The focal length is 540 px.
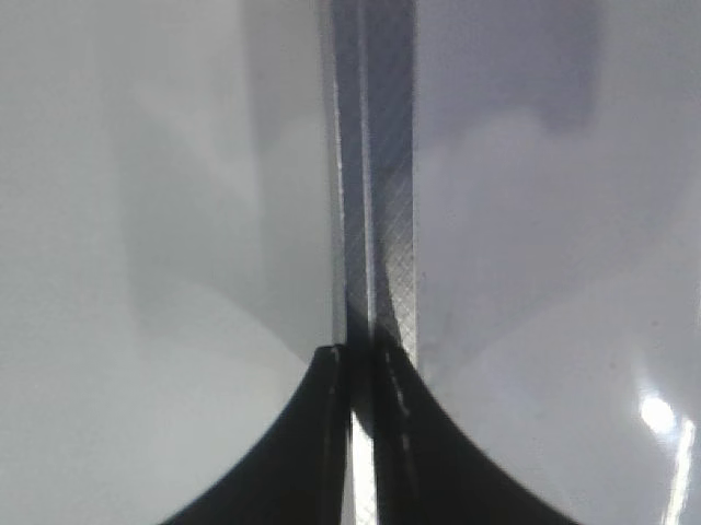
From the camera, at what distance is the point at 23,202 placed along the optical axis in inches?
3.74

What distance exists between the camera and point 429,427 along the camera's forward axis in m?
0.08

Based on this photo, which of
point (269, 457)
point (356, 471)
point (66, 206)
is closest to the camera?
point (269, 457)

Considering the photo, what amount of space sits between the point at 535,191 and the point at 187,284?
0.234 ft

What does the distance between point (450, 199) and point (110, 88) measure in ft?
0.21

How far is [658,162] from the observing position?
0.361ft

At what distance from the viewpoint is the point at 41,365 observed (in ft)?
0.34

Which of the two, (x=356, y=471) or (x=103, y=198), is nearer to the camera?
(x=103, y=198)

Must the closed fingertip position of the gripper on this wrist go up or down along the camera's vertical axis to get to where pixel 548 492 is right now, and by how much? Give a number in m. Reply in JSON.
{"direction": "down", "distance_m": 0.025}

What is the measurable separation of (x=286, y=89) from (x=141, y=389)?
0.216 ft

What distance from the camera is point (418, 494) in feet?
0.22

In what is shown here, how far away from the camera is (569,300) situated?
0.390 feet

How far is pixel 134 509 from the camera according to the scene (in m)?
0.12

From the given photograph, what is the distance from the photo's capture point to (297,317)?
11.0 centimetres

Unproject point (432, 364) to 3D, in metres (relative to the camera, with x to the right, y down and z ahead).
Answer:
(0.018, 0.026, 0.117)

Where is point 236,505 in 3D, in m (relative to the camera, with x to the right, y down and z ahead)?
(-0.013, 0.031, 0.064)

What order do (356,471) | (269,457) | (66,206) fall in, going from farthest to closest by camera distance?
(356,471), (66,206), (269,457)

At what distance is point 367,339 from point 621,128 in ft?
0.22

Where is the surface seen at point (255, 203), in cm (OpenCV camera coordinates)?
(-1.8, -0.8, 10.2)

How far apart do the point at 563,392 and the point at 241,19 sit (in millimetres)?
105

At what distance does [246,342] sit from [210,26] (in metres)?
0.06

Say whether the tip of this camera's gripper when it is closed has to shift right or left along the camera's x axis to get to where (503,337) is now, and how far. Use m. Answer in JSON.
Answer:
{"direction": "right", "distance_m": 0.031}

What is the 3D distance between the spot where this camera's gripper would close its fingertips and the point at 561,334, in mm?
47

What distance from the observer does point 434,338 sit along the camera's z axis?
11.6 cm

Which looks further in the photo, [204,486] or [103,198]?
[204,486]

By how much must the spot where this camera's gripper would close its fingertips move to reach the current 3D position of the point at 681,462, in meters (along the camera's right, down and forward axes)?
(0.082, 0.021, 0.019)
